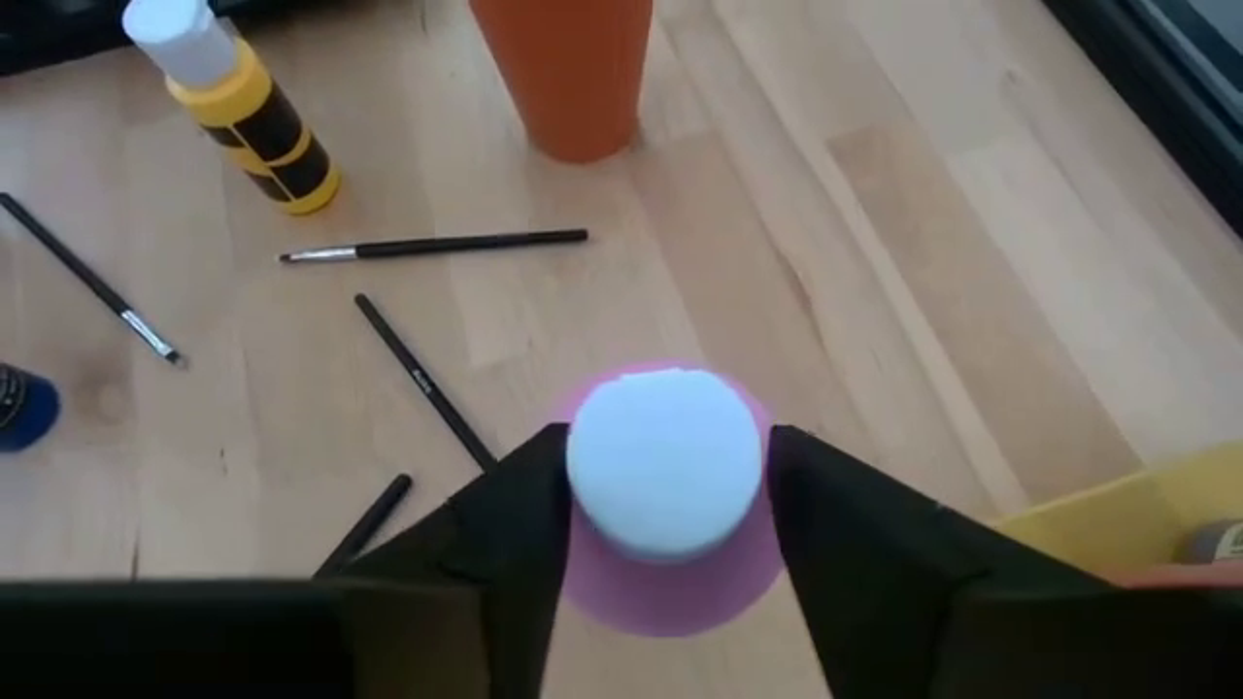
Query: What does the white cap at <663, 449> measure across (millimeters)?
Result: 29
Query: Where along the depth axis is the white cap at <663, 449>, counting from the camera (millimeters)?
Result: 92
